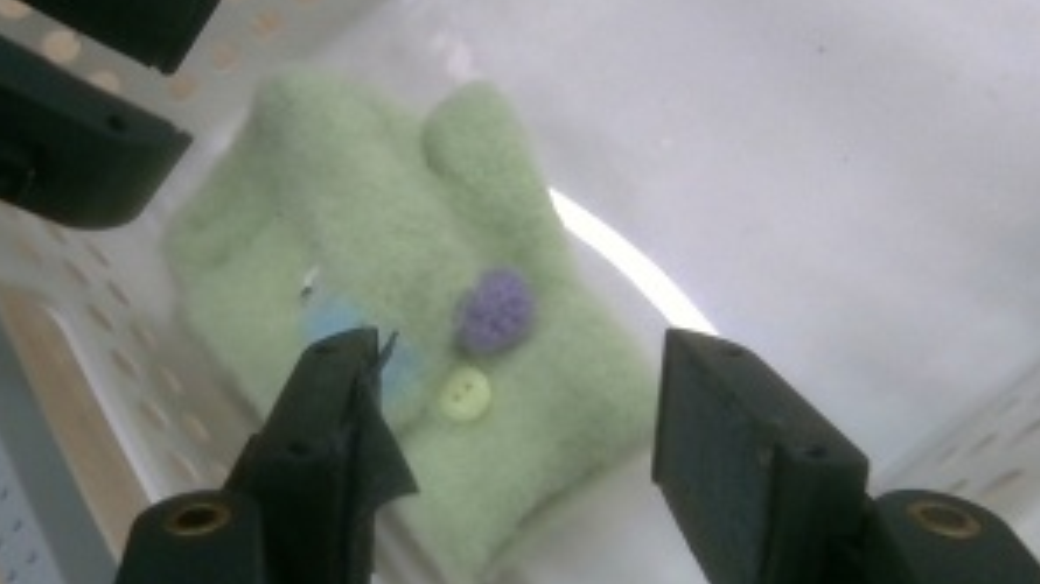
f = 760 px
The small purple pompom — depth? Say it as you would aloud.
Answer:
fifteen centimetres
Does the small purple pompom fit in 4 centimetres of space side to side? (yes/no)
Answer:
yes
